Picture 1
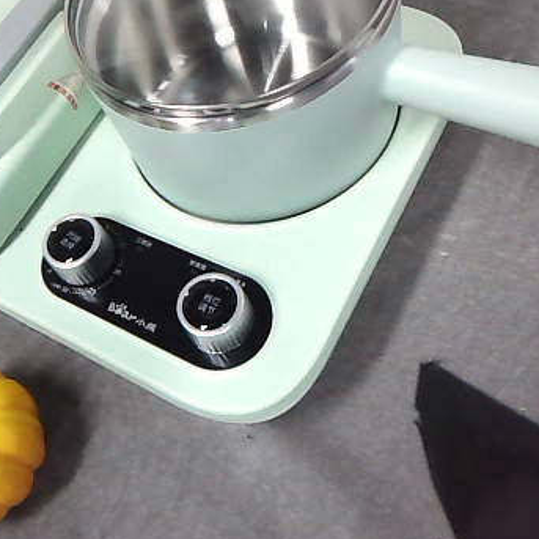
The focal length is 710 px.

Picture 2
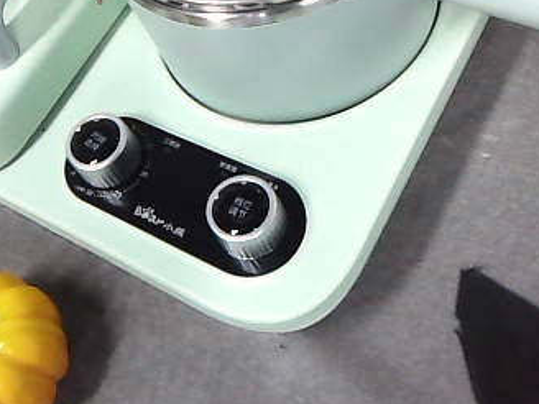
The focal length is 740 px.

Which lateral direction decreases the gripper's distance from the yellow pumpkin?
left
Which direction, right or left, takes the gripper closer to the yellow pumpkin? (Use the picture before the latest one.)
left
